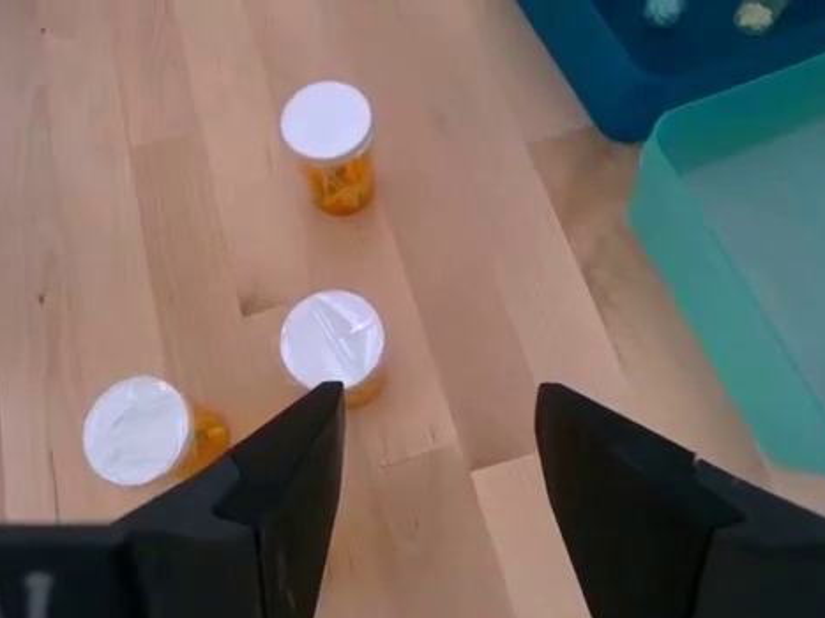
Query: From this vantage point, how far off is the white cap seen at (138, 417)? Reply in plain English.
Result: The white cap seen at (138, 417) sits 23.9 centimeters from the camera.
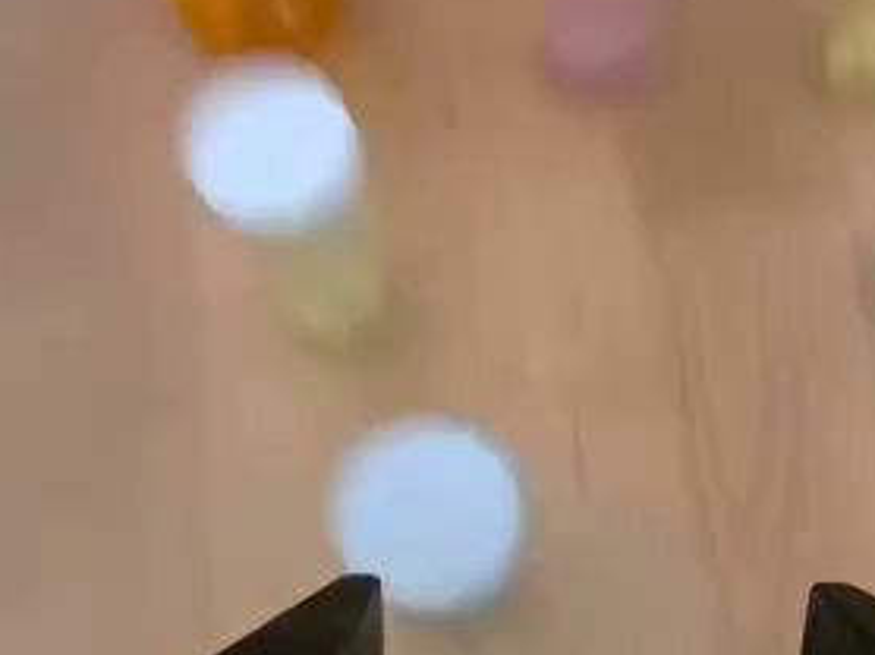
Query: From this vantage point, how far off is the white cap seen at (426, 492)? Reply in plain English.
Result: The white cap seen at (426, 492) sits 13.7 centimeters from the camera.
